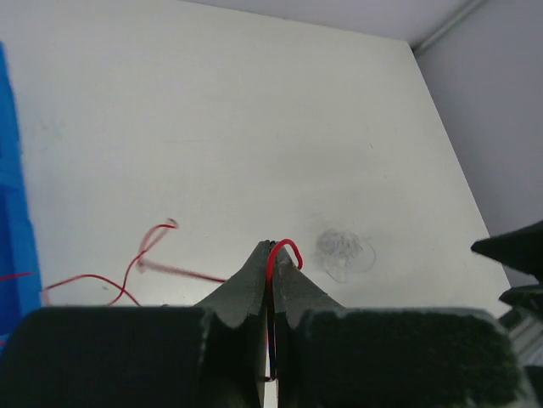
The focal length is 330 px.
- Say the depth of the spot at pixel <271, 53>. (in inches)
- It's about 24.0 inches away.
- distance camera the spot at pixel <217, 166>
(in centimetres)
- Estimated at 48.4 centimetres.
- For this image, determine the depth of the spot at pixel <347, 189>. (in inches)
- It's 23.4 inches away.
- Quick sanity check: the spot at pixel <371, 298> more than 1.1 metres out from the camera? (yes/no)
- no
